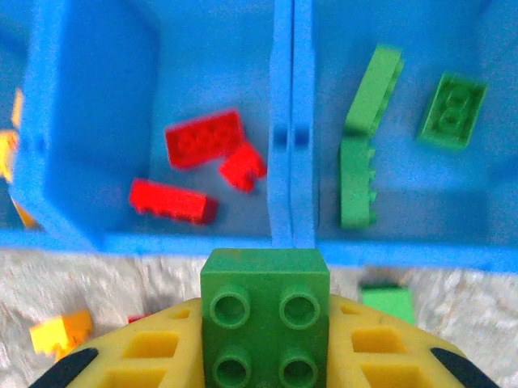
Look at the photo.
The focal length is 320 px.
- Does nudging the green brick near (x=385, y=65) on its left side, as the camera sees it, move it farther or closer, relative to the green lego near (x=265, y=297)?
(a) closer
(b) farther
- b
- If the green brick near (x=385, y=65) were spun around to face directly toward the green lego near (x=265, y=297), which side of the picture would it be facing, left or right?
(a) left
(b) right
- a
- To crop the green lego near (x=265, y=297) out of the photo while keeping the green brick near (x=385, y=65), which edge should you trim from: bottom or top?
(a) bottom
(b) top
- a
